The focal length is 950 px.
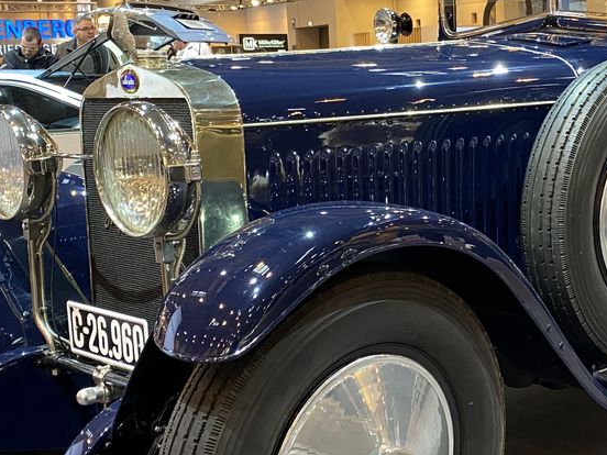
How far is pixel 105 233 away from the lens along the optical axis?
265 cm

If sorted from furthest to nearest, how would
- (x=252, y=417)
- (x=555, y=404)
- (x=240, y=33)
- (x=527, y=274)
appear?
(x=240, y=33)
(x=555, y=404)
(x=527, y=274)
(x=252, y=417)

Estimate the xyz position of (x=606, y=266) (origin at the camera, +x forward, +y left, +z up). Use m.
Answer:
(2.52, -0.83, -0.11)

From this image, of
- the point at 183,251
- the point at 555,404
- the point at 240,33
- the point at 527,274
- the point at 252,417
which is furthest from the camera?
the point at 240,33

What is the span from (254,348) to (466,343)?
0.53 m

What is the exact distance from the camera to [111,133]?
2.27m

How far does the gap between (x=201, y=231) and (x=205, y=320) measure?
1.48ft

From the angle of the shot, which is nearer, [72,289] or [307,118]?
[307,118]

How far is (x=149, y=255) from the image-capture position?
2470 millimetres

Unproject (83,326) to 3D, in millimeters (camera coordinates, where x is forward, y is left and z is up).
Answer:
(2602, 567, -262)

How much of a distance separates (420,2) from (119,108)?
21388 mm

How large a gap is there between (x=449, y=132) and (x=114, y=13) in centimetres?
93

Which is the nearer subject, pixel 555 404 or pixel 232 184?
pixel 232 184

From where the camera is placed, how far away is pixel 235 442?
180cm

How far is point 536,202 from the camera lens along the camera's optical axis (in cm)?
245

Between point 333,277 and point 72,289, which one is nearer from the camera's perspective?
point 333,277

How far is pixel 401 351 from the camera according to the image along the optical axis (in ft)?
6.62

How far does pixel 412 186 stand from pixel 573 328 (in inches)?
22.7

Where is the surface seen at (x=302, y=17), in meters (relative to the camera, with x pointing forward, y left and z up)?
(25.24, -0.04, 5.51)

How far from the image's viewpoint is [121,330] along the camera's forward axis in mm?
2405

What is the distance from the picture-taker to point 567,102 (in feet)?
8.11

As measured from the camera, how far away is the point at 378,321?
195cm

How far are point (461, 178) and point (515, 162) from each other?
0.67 ft
